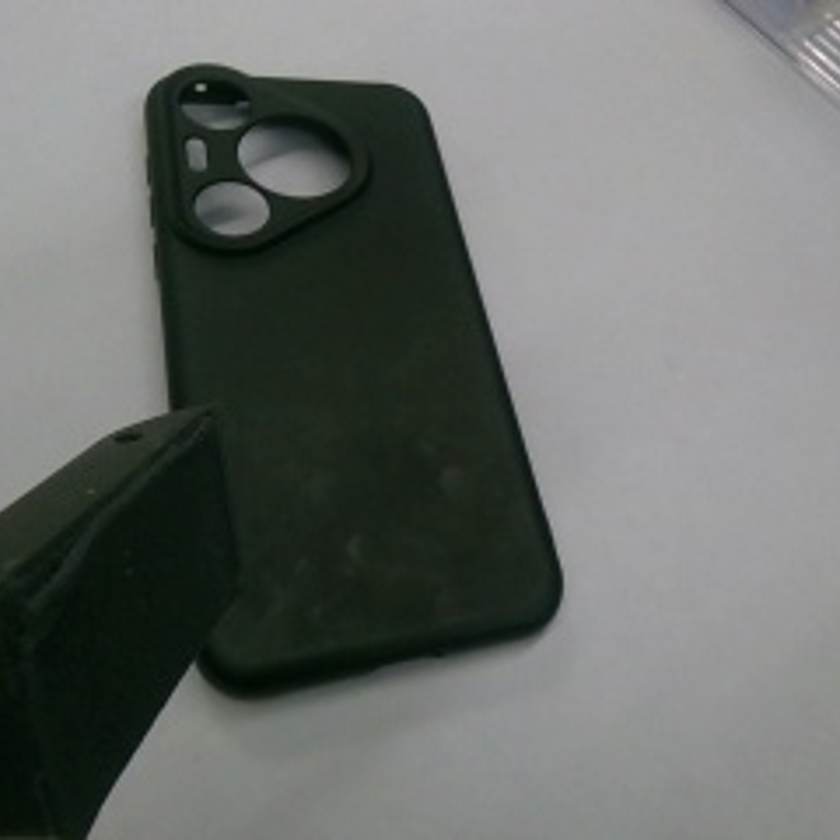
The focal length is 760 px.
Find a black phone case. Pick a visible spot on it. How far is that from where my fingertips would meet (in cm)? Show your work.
Where the fingertips would meet: at (596, 433), depth ≈ 11.2 cm
Black phone case: at (323, 320), depth ≈ 18.2 cm
Forward = object depth - fingertip depth = 18.2 - 11.2 = 7.0 cm
Right of the fingertips ≈ -5.9 cm
Down from the fingertips ≈ -2.6 cm
Distance = √(forward² + right² + down²) = √(7.0² + (-5.9)² + (-2.6)²) = 9.5 cm
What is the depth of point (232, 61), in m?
0.225
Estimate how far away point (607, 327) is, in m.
0.220
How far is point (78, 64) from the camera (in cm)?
20.8
